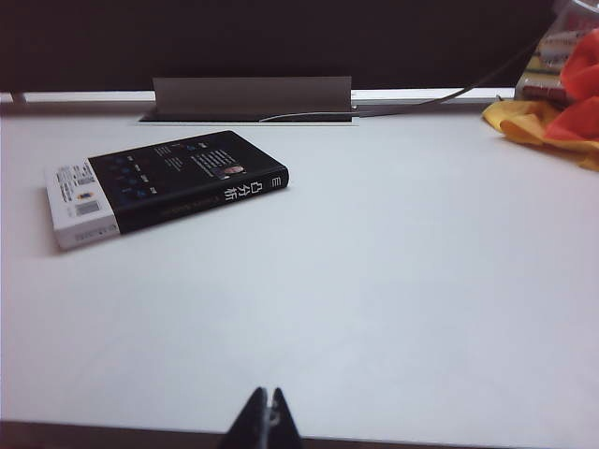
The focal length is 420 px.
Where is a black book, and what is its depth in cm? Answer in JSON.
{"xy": [122, 192], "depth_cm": 45.5}
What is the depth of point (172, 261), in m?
0.386
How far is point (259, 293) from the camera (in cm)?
34.5
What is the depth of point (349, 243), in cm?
40.1
